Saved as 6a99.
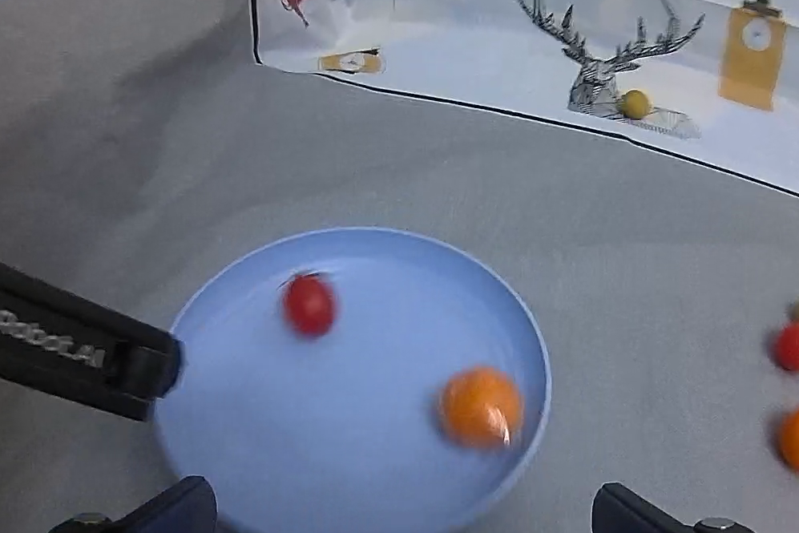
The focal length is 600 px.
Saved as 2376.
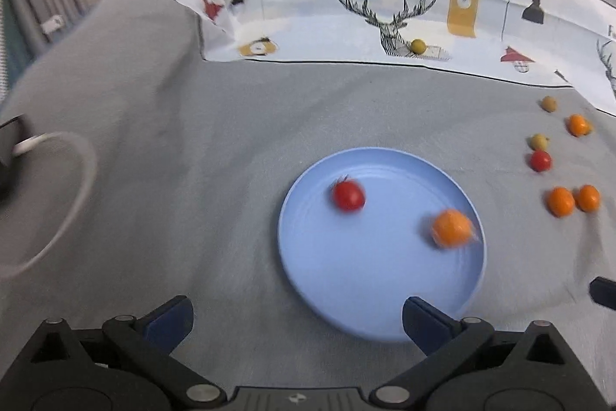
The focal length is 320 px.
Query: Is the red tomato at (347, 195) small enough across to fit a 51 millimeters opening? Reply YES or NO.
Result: YES
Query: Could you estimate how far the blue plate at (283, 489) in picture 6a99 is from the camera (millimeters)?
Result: Estimated at 267 millimeters.
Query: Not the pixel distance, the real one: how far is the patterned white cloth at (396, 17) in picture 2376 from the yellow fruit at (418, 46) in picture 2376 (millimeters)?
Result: My estimate is 96 millimeters.
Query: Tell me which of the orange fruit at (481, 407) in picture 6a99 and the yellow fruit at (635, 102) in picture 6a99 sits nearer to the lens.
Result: Should be the orange fruit.
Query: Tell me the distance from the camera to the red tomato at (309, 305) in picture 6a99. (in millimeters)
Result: Around 312 millimeters.
